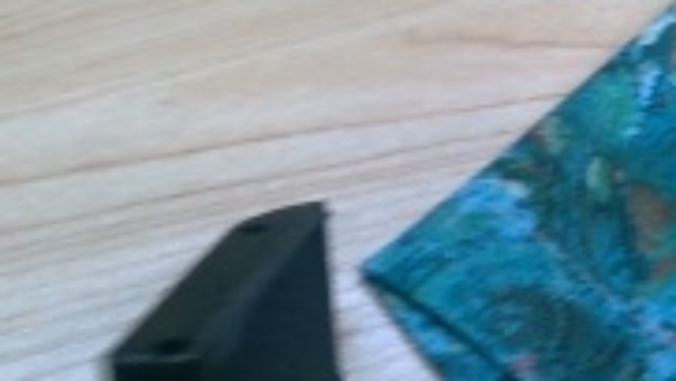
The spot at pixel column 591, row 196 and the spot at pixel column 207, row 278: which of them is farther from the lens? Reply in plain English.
Between the spot at pixel column 591, row 196 and the spot at pixel column 207, row 278, the greater distance from the camera belongs to the spot at pixel column 591, row 196.

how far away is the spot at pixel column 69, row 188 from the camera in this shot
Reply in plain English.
The spot at pixel column 69, row 188 has a depth from the camera of 124mm.

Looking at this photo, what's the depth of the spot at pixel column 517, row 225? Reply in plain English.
The distance between the lens and the spot at pixel column 517, row 225 is 114mm.

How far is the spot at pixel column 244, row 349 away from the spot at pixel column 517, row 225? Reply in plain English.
The spot at pixel column 517, row 225 lies at a distance from the spot at pixel column 244, row 349 of about 54mm.

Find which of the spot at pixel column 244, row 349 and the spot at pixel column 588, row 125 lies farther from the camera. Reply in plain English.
Checking the spot at pixel column 244, row 349 against the spot at pixel column 588, row 125, the farther from the camera turns out to be the spot at pixel column 588, row 125.

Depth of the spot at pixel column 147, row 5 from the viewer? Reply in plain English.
The spot at pixel column 147, row 5 has a depth from the camera of 142mm.

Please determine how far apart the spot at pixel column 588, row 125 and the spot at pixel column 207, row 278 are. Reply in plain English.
Taking depth into account, the spot at pixel column 588, row 125 and the spot at pixel column 207, row 278 are 69mm apart.

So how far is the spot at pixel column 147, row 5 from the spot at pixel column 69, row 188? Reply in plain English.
The distance from the spot at pixel column 147, row 5 to the spot at pixel column 69, row 188 is 35mm.

